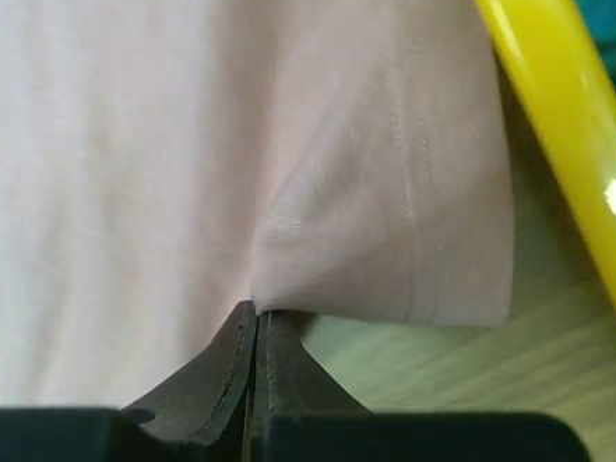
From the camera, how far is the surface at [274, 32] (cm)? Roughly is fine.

16 cm.

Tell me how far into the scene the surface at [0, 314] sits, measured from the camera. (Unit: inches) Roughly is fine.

9 in.

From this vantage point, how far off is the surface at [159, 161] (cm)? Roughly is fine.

Somewhere near 18 cm.

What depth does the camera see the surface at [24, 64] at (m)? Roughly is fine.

Approximately 0.19 m.

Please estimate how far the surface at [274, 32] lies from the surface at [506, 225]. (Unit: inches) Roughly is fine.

roughly 3 in

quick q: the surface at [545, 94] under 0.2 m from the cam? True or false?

True

